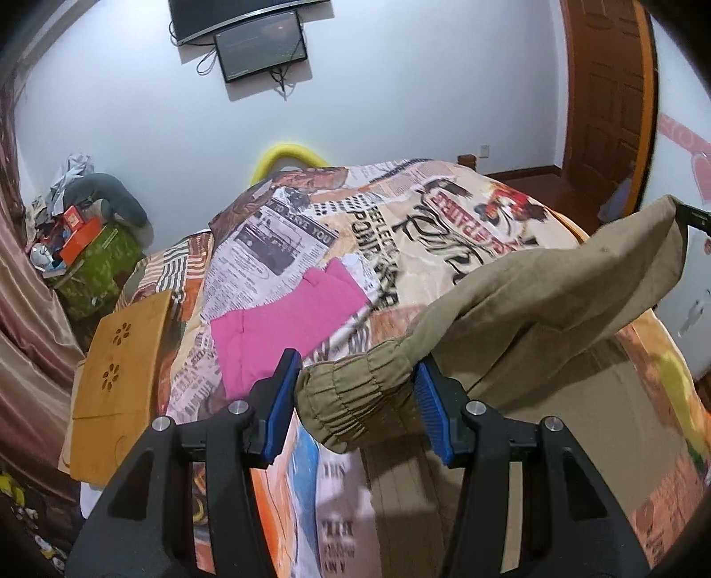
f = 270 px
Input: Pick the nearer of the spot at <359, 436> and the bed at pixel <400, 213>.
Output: spot at <359, 436>
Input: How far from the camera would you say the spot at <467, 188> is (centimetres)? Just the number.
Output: 51.9
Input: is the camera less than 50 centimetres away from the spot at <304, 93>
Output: Nope.
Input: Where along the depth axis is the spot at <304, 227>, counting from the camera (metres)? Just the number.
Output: 0.563
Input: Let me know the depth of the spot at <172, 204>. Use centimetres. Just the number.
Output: 121.7
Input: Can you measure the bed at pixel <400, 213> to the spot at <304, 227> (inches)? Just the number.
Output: 8.0
